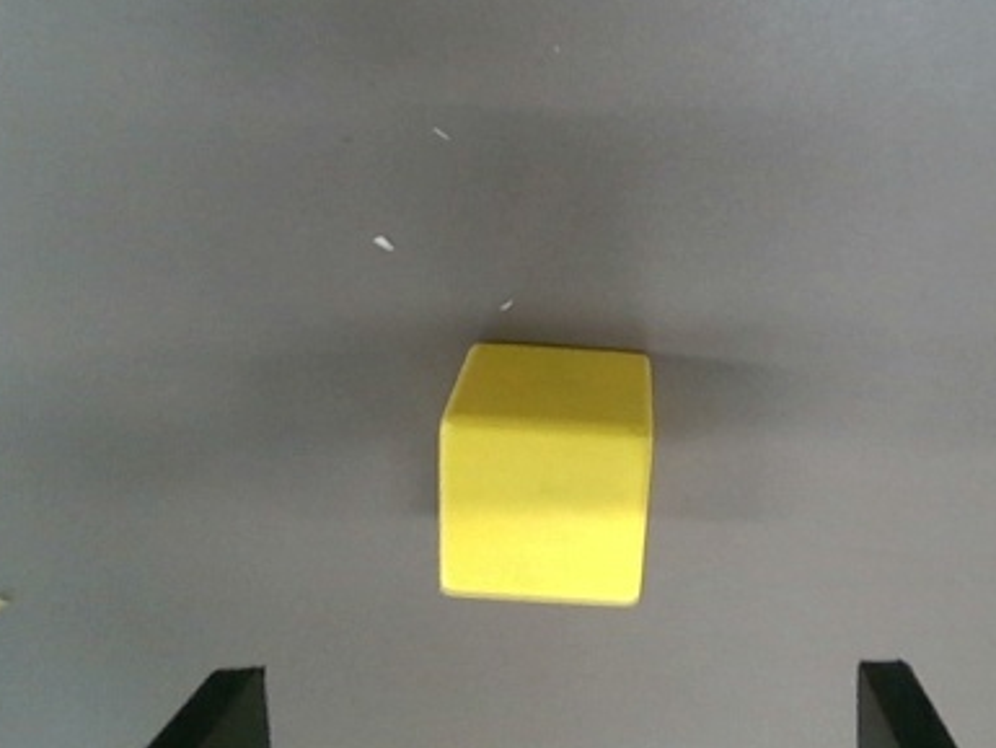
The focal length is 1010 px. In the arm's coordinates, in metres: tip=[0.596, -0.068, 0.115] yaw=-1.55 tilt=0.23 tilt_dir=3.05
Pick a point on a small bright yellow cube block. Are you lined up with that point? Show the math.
Small bright yellow cube block: pixel (547, 430)
Going straight down, the gripper lands at: (587, 470)
Gap right in the image ≈ -0.010 m
Gap up in the image ≈ 0.010 m
Image right, in the arm's axes = (cos(yaw), sin(yaw)) = (cos(-1.55), sin(-1.55)) = (0.021, -1.000)
Image up, in the arm's axes = (-sin(yaw), cos(yaw)) = (1.000, 0.021)
Move = gap right × image right + gap up × image up = -0.010 × (0.021, -1.000) + 0.010 × (1.000, 0.021) = (0.010, 0.010) m
Target = tip + move = (0.596, -0.068) + (0.010, 0.010) = (0.606, -0.058) m
Distance to move = √(0.010² + 0.010²) = 0.014 m
Lined up (within 0.02 m)? 0.014 < 0.02, so yes
